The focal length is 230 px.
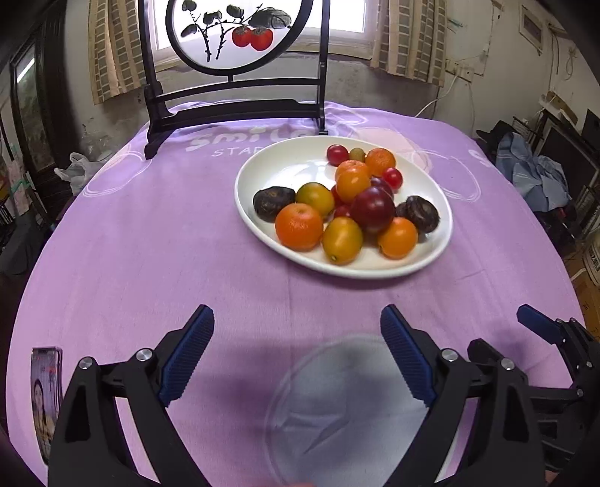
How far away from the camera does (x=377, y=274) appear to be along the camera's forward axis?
16.9cm

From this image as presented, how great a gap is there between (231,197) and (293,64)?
882 millimetres

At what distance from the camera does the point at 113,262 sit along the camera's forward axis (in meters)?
0.21

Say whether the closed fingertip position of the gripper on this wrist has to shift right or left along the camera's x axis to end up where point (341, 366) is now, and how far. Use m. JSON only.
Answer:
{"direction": "right", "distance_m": 0.034}

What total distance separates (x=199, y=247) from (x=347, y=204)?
0.517 feet

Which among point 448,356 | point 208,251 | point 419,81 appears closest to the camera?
point 448,356

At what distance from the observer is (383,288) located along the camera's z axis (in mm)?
201

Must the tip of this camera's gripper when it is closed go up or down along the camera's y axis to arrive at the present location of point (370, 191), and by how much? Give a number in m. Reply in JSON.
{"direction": "up", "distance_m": 0.082}

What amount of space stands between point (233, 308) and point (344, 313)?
9.3 cm

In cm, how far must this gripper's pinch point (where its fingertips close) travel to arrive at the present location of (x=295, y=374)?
6.6

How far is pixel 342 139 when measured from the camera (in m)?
0.33

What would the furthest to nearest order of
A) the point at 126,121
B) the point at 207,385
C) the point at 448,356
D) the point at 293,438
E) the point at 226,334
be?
the point at 126,121, the point at 226,334, the point at 207,385, the point at 293,438, the point at 448,356

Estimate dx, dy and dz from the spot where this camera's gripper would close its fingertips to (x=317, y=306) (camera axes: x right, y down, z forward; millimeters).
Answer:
(18, 16, 59)

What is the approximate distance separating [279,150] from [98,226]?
0.29 metres

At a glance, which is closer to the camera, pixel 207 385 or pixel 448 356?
pixel 448 356

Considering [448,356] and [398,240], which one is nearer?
[448,356]

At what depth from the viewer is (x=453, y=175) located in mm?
327

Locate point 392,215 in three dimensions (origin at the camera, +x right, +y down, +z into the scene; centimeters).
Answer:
(8.3, -2.8, 18.8)

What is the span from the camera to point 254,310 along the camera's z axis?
0.19 metres

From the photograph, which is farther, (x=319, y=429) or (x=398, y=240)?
(x=398, y=240)

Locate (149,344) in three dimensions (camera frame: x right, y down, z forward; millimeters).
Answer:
(-129, 85, 158)

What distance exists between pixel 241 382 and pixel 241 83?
0.45 meters

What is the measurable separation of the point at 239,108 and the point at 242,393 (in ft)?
1.50

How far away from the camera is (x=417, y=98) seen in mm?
838

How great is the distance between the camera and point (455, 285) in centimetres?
20.3

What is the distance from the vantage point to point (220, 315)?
0.597 ft

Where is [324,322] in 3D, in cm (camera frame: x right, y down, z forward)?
(2.3, 6.2, 18.1)
